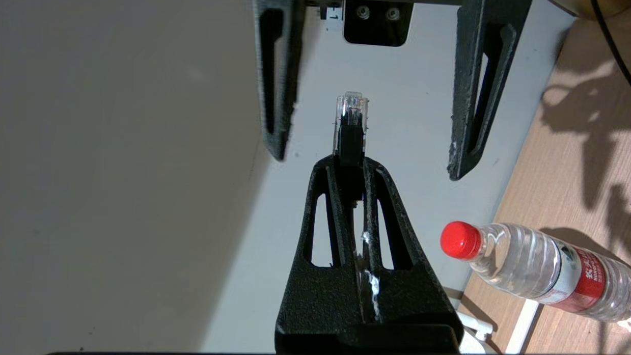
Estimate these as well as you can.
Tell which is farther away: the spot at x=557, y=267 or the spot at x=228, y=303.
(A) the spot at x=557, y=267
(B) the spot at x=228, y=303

(B)

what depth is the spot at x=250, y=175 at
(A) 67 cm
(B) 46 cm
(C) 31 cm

(B)

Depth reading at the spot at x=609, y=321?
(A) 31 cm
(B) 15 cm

(A)

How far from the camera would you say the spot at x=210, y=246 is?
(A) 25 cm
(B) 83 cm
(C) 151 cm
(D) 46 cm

(D)

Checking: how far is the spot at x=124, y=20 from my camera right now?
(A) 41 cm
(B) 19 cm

(A)

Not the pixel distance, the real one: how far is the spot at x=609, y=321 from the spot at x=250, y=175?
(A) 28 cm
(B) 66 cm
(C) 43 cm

(C)

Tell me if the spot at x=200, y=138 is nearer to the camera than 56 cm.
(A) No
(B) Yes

(B)

